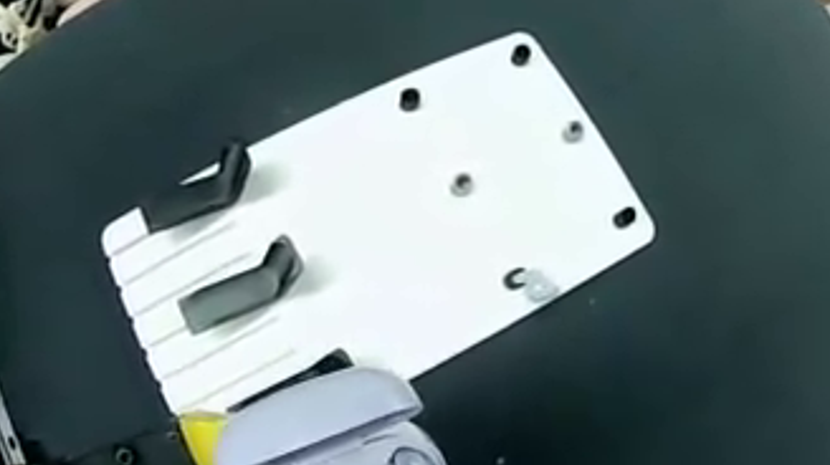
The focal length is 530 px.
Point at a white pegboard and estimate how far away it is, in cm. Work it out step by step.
Pixel: (466, 175)
Edges: (313, 119), (436, 366)
Apparent size = sqrt((436 - 313)^2 + (366 - 119)^2) = 276 px
Physical size ≈ 15.8 cm
Depth = focal length * physical size / apparent size = 530 * 15.8 / 276 = 30.3 cm
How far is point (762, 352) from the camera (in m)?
0.304
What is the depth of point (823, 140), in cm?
33.3
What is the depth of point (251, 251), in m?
0.286
